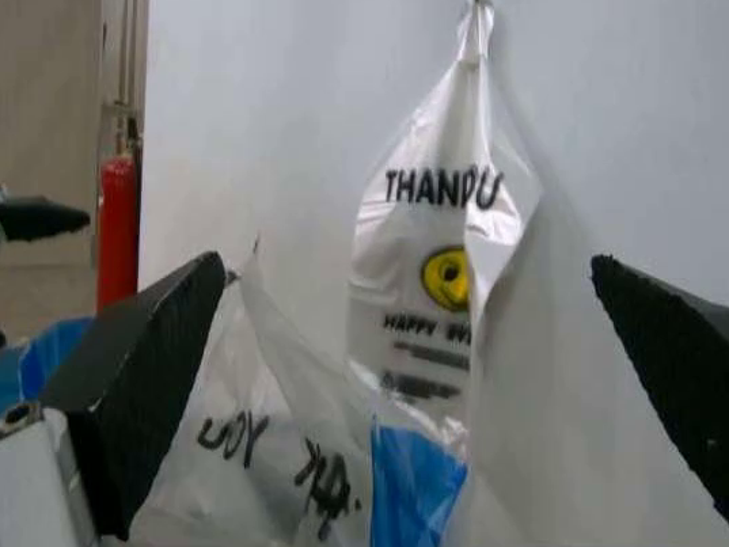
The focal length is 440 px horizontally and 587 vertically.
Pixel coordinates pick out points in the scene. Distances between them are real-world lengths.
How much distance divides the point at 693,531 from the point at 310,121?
0.601 meters

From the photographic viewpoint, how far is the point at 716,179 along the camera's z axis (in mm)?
402

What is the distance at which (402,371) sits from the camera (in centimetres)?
59.1

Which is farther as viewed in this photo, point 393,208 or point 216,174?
point 216,174

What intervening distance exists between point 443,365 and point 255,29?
532 millimetres

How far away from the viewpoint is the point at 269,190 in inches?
29.37

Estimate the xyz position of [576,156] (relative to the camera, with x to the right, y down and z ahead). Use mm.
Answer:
(227, -94, 470)

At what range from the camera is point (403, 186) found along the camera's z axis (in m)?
0.566

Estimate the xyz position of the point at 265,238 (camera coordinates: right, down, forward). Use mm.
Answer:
(-170, -45, 754)

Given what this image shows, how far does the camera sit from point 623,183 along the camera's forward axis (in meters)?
0.445

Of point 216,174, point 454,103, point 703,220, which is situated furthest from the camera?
point 216,174

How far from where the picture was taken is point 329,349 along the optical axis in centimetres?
68.0

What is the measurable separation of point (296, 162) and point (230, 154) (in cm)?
16.9

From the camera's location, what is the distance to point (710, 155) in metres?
0.404

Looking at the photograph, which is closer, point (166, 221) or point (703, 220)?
point (703, 220)

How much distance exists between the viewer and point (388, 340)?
23.41 inches

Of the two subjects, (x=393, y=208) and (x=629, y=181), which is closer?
(x=629, y=181)

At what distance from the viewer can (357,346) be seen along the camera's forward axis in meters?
0.616

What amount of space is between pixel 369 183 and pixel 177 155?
499 mm

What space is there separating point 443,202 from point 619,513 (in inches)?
12.35

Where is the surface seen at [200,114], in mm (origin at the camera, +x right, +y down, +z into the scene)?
(-321, -232, 850)

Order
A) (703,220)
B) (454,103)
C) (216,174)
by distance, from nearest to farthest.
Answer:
(703,220)
(454,103)
(216,174)

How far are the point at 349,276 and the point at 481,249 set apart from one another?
0.831 ft
